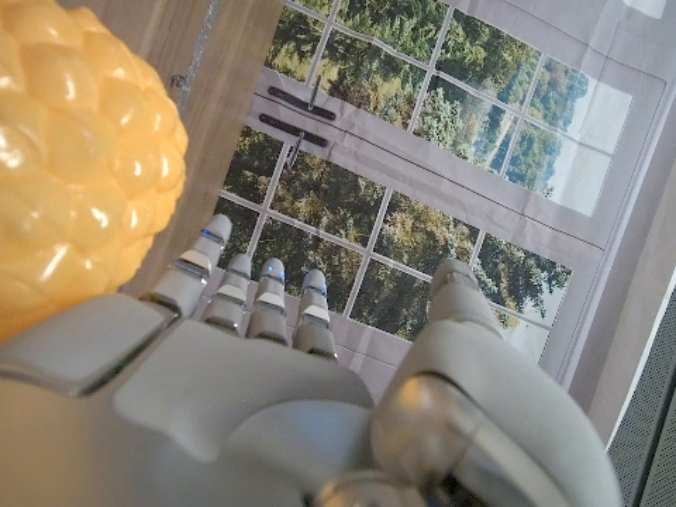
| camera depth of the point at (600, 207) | 64.7 centimeters. |
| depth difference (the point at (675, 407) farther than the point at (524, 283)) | 46.6 centimeters. |
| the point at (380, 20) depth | 58.0 centimeters. |
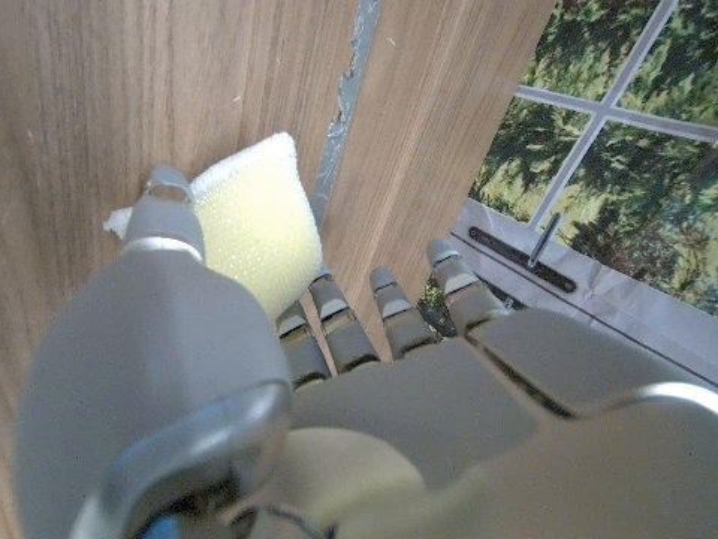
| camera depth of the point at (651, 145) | 34.1 centimeters. |
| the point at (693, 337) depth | 33.7 centimeters. |
